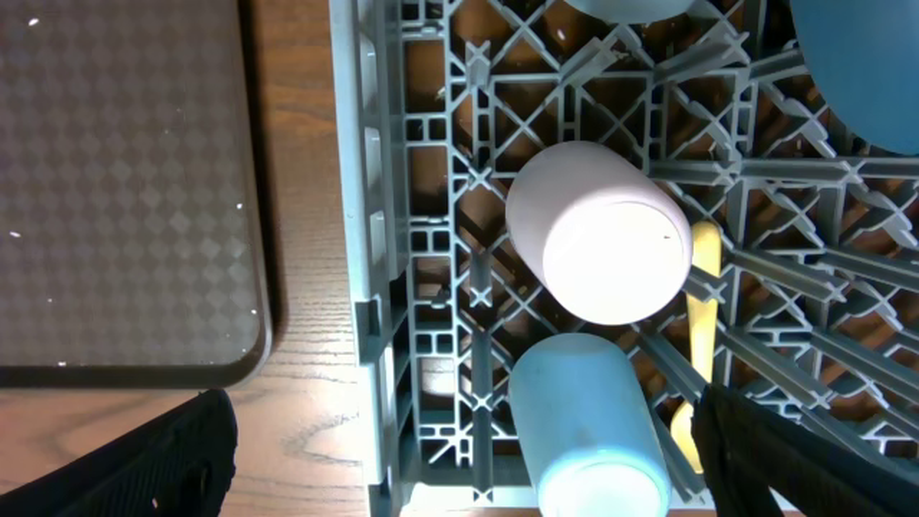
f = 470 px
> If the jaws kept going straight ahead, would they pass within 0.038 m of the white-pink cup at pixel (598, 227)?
nope
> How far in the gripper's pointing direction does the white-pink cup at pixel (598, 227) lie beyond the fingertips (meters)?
0.089 m
